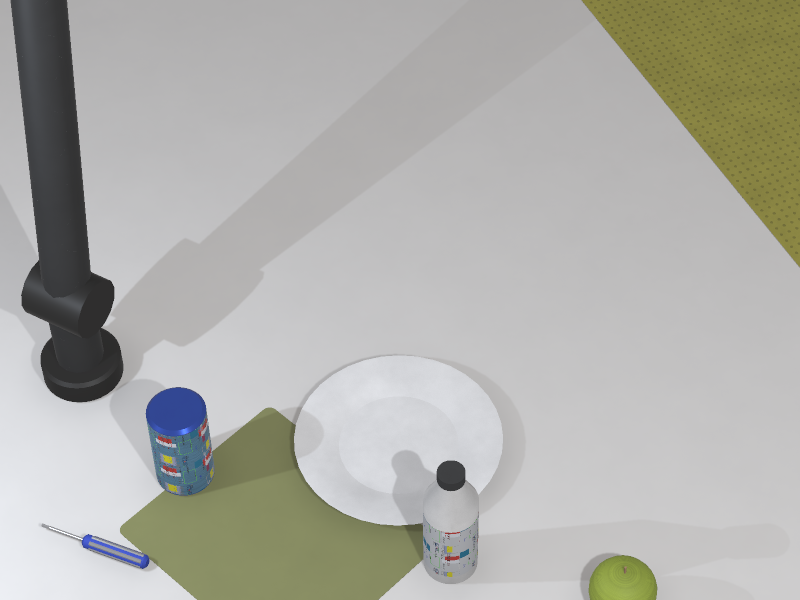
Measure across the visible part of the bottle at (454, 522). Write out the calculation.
Actual size ~ 5.8 cm
Edge pixels: (423, 522), (478, 522)
Size in the image = 478 - 423 = 55 px
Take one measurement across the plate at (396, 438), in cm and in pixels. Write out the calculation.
Actual size ~ 23.5 cm
Edge pixels: (308, 483), (486, 394)
Size in the image = sqrt((486 - 308)**2 + (483 - 394)**2) = 199 px
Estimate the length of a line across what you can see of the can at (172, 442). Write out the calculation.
Actual size ~ 6.3 cm
Edge pixels: (151, 446), (209, 436)
Size in the image = sqrt((209 - 151)**2 + (446 - 436)**2) = 59 px
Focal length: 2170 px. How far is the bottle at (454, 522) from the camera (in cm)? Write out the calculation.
Depth = focal length * actual size / size in the image = 2170 * 5.8 / 55 = 228.8 cm
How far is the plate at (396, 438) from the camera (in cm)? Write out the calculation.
Depth = focal length * actual size / size in the image = 2170 * 23.5 / 199 = 256.3 cm
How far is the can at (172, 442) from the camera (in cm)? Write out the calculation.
Depth = focal length * actual size / size in the image = 2170 * 6.3 / 59 = 231.7 cm
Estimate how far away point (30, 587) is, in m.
2.360
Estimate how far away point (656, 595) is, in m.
2.297
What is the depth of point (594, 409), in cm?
250.2
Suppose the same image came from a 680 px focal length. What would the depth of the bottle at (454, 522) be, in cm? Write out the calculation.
Depth = focal length * actual size / size in the image = 680 * 5.8 / 55 = 71.7 cm
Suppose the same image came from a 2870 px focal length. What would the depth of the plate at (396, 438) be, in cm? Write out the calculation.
Depth = focal length * actual size / size in the image = 2870 * 23.5 / 199 = 338.9 cm
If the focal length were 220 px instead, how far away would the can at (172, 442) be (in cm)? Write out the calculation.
Depth = focal length * actual size / size in the image = 220 * 6.3 / 59 = 23.5 cm
